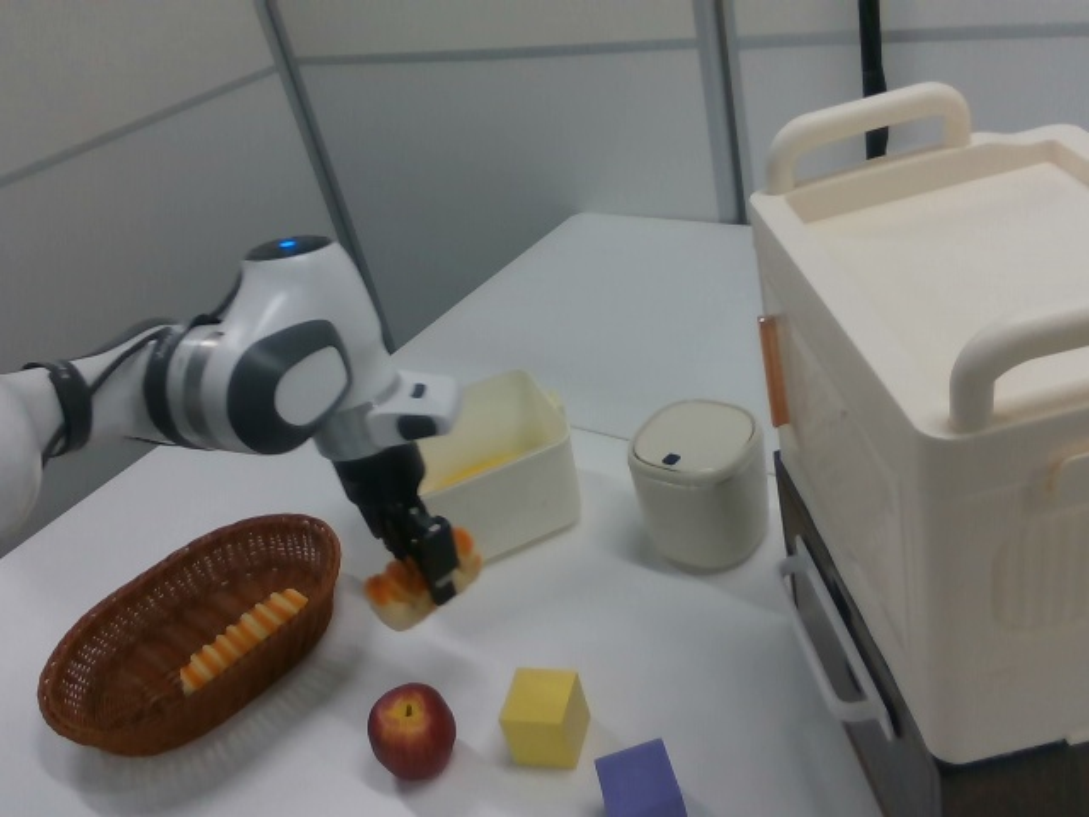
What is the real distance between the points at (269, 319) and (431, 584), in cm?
30.6
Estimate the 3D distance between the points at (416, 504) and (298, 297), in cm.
22.0
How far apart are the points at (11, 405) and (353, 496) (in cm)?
34.1
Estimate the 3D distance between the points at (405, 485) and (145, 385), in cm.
22.7
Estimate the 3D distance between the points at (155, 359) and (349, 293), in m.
0.150
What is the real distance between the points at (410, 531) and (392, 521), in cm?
1.9
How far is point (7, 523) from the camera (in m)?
0.577
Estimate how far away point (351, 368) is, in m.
0.805
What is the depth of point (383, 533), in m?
0.946
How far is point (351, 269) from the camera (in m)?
0.801
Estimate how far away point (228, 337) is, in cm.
74.2
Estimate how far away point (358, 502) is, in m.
0.883
